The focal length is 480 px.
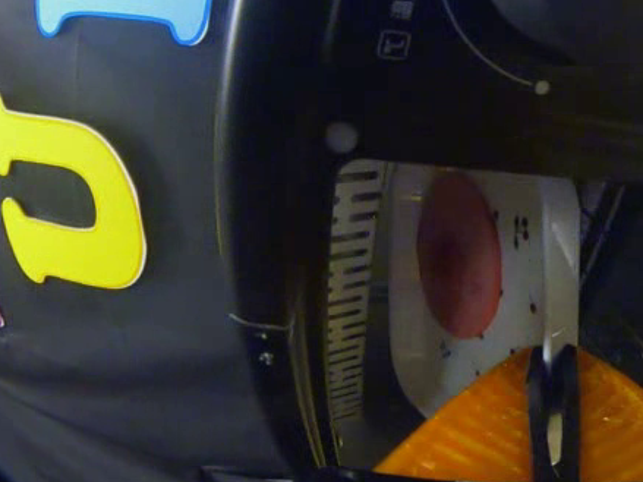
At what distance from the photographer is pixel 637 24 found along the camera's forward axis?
5.4 cm

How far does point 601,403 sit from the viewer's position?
0.100 meters

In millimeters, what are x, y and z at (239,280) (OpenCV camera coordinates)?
(-18, 10, 100)

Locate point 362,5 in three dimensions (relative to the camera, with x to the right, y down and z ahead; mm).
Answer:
(3, -39, 65)

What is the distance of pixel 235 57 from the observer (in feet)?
0.236

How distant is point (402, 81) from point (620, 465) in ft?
0.311

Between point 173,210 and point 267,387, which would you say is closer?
point 267,387

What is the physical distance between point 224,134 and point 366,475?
74 mm

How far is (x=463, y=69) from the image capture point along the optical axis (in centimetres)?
7.0

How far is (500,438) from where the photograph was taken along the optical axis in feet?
0.321

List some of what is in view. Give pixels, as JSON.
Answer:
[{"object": "white speckled plate", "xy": [437, 355]}]

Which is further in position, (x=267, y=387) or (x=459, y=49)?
(x=267, y=387)

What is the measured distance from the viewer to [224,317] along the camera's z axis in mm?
781

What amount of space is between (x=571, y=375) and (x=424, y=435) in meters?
0.046

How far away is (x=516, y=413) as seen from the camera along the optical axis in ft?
0.350

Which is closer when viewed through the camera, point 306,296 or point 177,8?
point 306,296

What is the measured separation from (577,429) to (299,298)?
0.229ft

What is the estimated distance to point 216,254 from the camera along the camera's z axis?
725 mm
